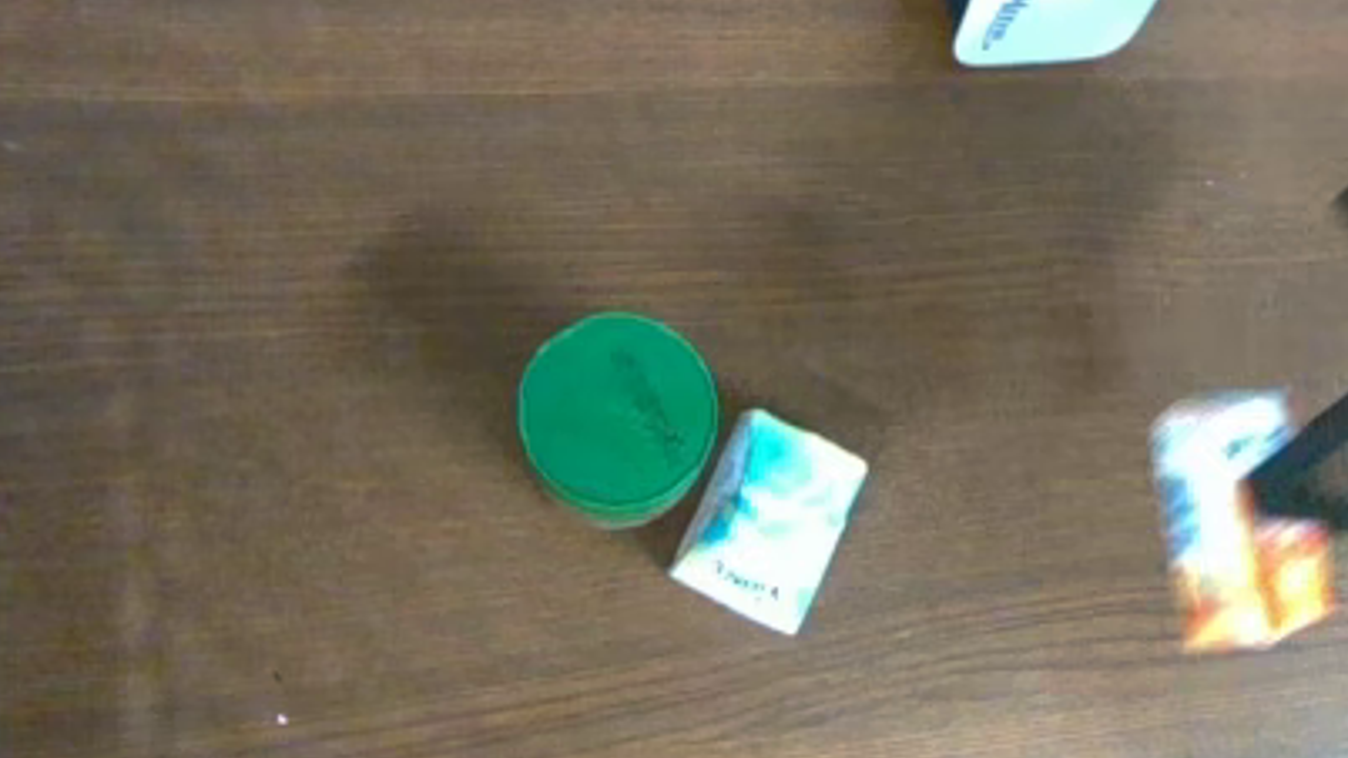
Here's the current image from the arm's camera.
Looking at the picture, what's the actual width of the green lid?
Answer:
6.4 cm
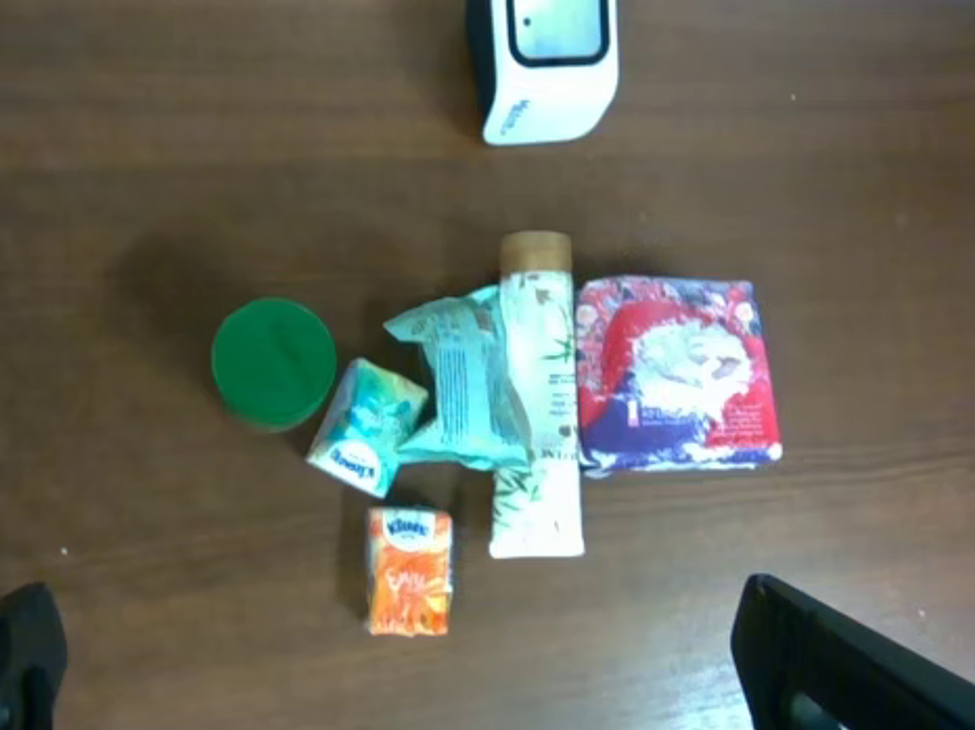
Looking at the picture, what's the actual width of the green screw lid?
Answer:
6.7 cm
